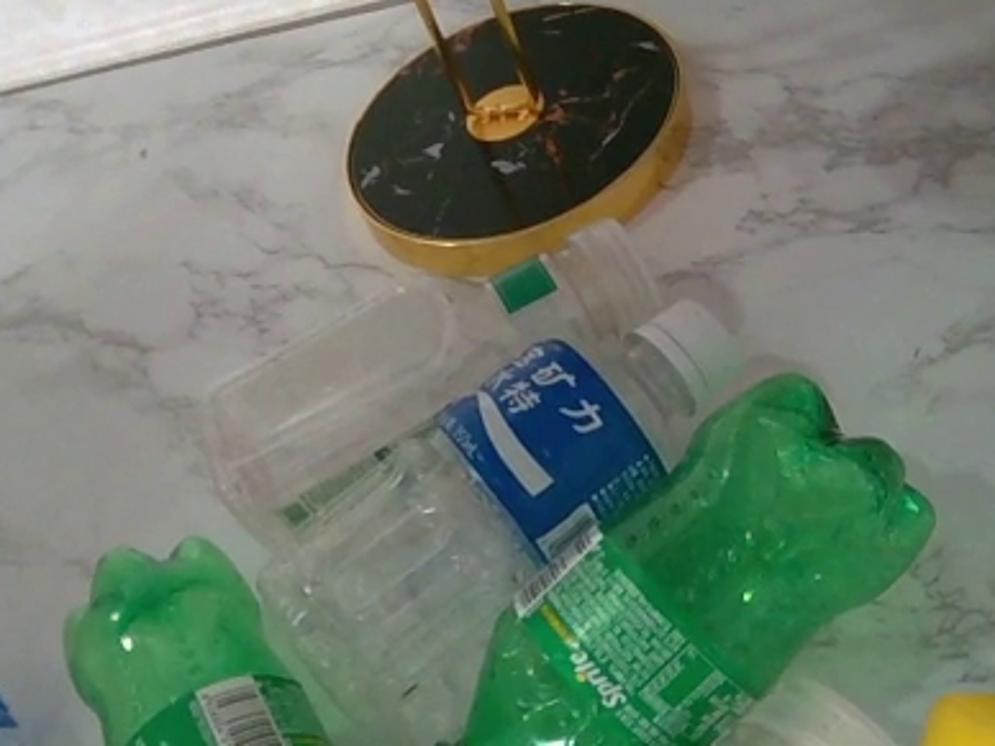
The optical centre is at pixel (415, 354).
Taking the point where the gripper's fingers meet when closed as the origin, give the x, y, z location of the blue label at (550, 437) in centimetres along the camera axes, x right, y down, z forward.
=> (3.8, -1.3, 19.3)
